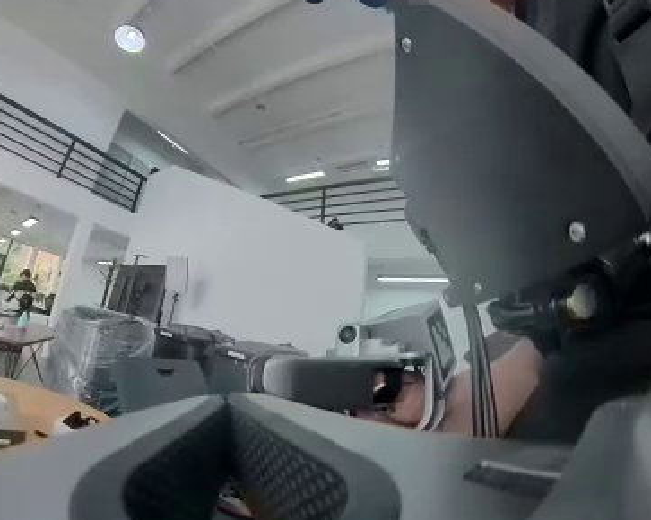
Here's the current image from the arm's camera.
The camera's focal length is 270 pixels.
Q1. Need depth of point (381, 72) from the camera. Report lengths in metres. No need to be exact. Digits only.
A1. 6.1

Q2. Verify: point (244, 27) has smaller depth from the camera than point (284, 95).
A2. yes

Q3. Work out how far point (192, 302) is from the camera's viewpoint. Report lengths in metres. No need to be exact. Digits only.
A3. 3.7

